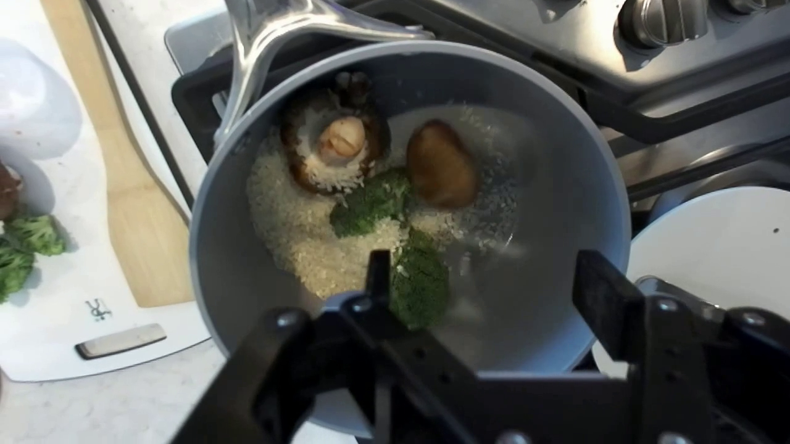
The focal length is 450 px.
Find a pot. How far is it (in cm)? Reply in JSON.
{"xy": [511, 327], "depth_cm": 29.2}
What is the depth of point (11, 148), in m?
0.32
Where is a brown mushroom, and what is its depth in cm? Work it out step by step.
Pixel: (440, 162)
Opposite edges: (420, 127), (460, 207)
Size in pixels = sqrt((460 - 420)^2 + (207 - 127)^2) = 89 px
Actual size ≈ 5.7 cm
Depth = focal length * actual size / size in pixels = 450 * 5.7 / 89 = 28.8 cm
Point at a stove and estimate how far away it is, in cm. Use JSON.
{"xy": [670, 66], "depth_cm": 32.2}
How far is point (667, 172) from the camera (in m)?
0.36
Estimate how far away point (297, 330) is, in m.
0.11
